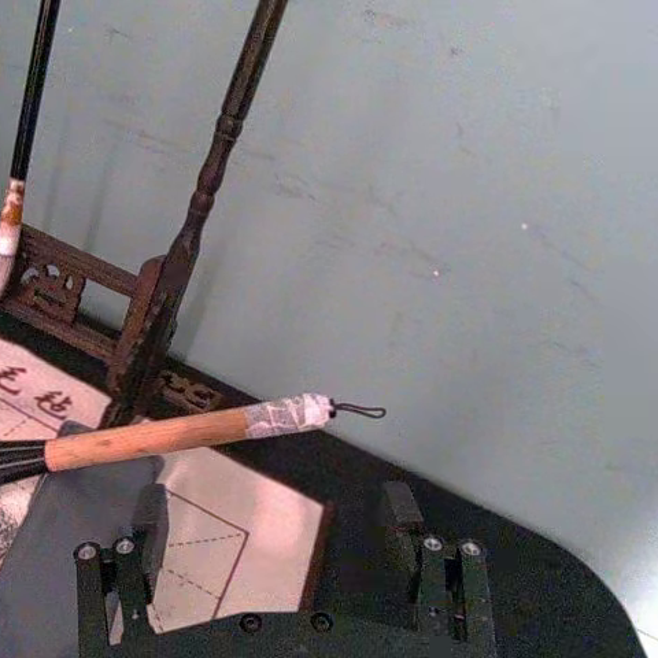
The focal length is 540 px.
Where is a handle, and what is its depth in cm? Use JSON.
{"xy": [306, 411], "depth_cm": 21.0}
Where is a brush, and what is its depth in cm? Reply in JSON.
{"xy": [8, 233], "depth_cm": 30.2}
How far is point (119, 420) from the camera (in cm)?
31.9
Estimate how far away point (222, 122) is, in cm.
26.5
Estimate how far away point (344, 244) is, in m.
0.394
